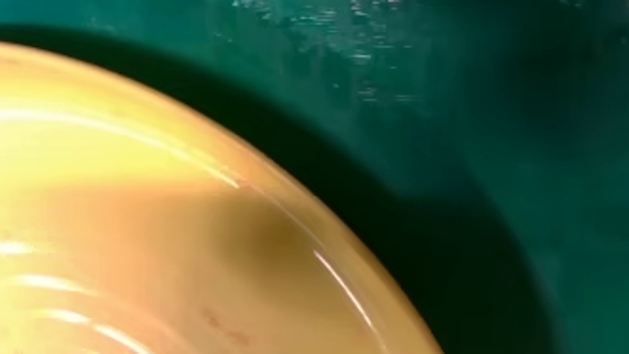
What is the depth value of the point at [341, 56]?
109 mm.
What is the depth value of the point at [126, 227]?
121 mm.
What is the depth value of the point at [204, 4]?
112 mm.
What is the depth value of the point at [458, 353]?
121 mm.
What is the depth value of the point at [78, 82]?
112 mm.
